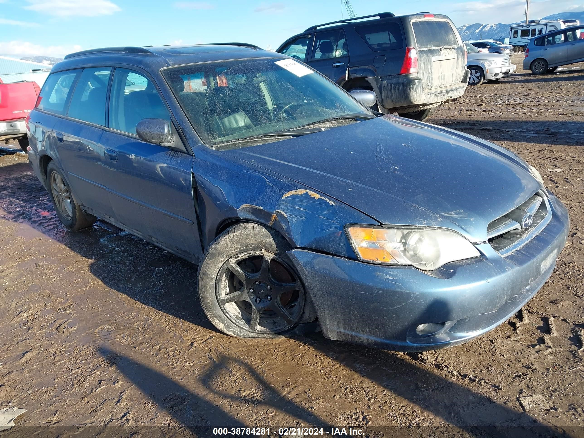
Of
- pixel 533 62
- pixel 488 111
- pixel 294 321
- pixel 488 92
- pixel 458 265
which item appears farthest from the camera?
pixel 533 62

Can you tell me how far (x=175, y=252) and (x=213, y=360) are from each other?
0.97m

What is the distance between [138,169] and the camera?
3264mm

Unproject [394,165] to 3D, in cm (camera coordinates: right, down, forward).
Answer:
(57, -30, 261)

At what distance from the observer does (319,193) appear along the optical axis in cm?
236

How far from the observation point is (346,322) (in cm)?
231

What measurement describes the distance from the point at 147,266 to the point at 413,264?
2.57 m

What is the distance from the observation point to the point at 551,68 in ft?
58.2

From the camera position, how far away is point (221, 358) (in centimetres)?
269

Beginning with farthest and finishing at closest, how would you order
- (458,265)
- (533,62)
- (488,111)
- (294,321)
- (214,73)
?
(533,62)
(488,111)
(214,73)
(294,321)
(458,265)

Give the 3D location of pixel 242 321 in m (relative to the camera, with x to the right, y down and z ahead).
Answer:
(-0.30, 0.61, 2.80)

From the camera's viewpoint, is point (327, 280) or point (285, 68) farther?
point (285, 68)

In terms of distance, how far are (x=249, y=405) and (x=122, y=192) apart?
1995 mm

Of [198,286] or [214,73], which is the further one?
[214,73]

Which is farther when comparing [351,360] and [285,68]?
[285,68]

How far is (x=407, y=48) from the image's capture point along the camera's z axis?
24.6 feet

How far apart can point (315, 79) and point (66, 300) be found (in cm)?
258

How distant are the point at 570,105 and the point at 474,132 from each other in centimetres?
364

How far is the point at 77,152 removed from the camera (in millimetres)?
4023

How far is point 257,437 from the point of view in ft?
6.91

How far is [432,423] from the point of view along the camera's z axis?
2100 millimetres

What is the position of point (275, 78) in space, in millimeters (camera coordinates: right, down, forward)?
(-126, -1063, 3527)

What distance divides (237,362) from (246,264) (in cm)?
56
